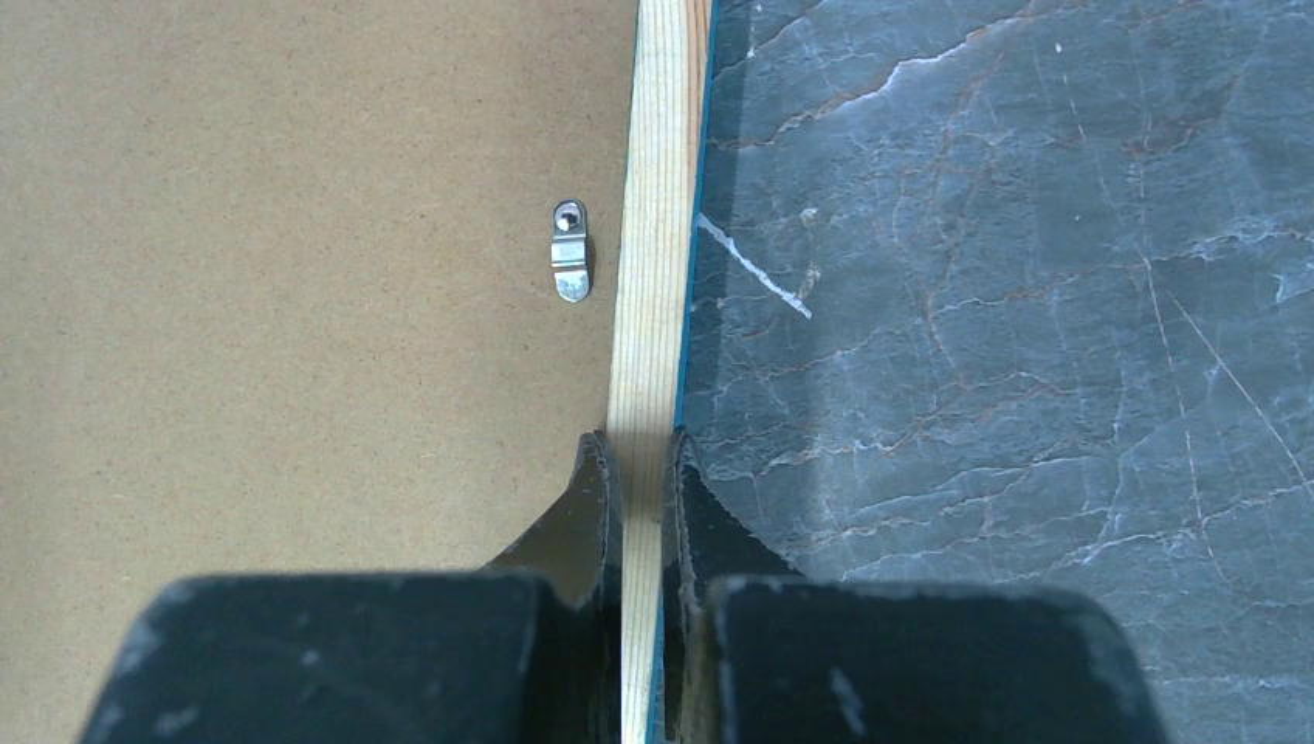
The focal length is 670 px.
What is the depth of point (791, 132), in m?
0.154
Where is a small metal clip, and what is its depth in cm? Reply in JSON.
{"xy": [567, 216], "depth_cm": 15.5}
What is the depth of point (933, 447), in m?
0.156
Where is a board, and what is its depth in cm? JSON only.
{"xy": [673, 34], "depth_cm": 14.1}
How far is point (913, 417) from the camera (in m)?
0.156
